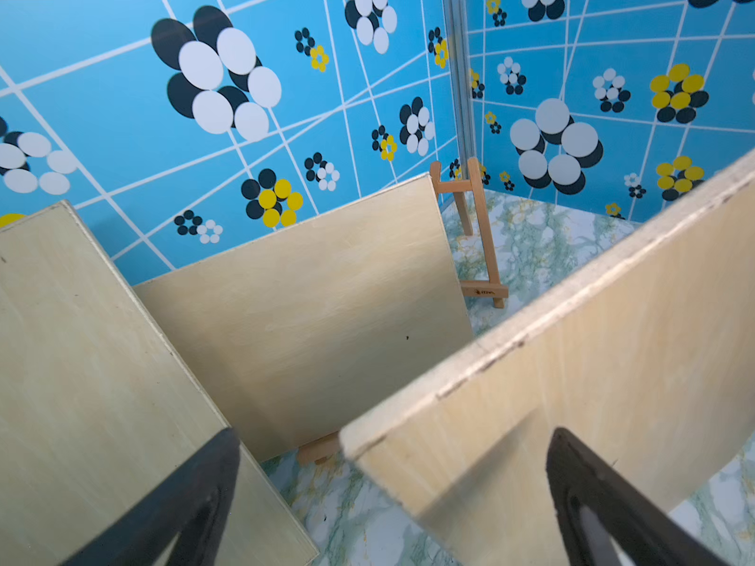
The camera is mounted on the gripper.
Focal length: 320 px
<question>How far must I translate sideways so my jaws align with the board at <64, 405> in cm?</question>
<answer>left: 31.4</answer>
<question>Does the TCP fall short of the board at <64, 405> after 6 cm along its heading? (Y/N)</question>
<answer>Y</answer>
